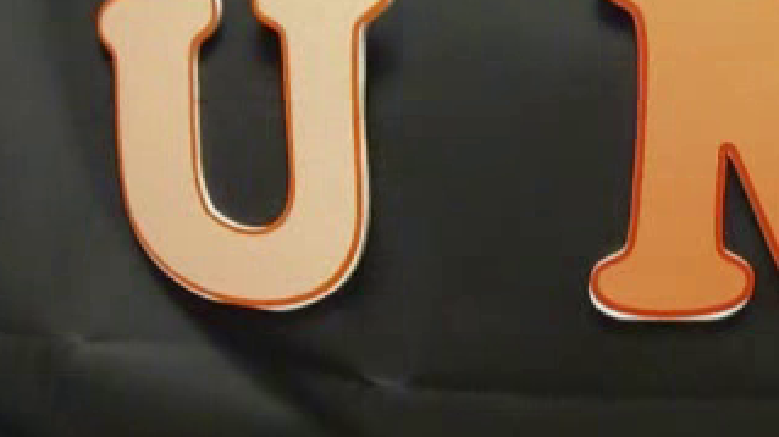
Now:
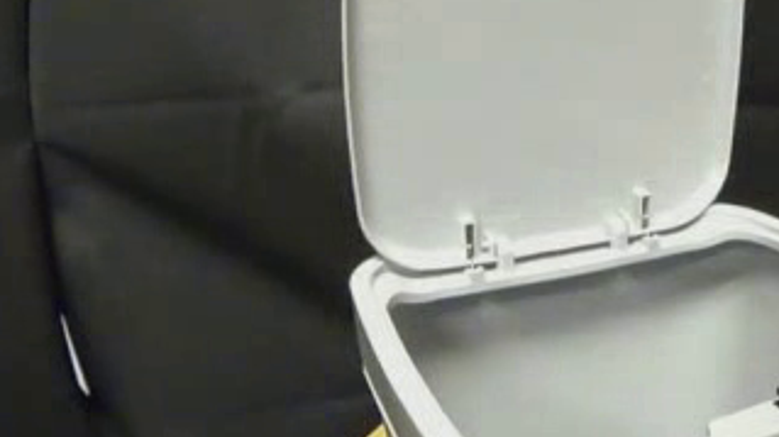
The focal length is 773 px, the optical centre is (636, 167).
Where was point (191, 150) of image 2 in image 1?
out of view
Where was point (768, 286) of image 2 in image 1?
out of view
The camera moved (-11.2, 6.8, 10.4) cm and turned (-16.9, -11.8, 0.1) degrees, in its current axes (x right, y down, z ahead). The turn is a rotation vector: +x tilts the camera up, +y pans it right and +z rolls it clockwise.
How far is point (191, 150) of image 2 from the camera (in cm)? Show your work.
Match in image 1: out of view, so can't triangulate
Estimated depth: about 62.7 cm
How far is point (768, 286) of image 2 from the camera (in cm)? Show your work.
Match in image 1: out of view, so can't triangulate
Estimated depth: about 43.0 cm
